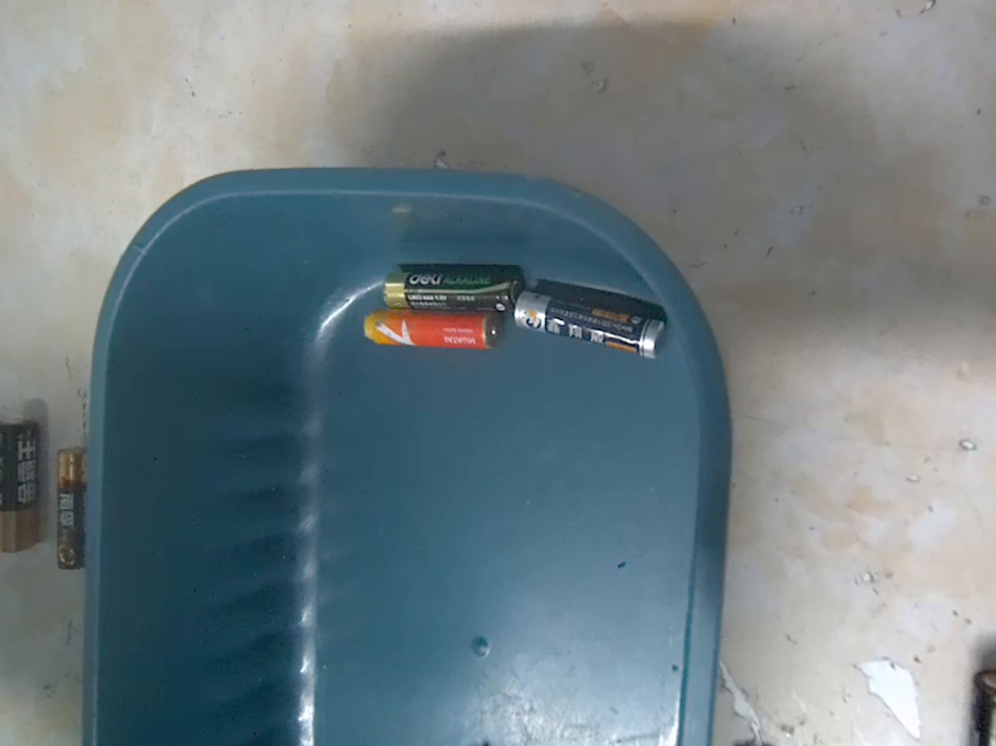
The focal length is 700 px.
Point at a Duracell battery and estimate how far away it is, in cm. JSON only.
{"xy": [14, 439], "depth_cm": 27.5}
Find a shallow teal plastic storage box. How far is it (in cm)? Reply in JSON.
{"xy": [410, 548], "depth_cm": 22.2}
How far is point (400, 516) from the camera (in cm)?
22.3
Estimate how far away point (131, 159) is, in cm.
25.8
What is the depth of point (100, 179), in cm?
26.4
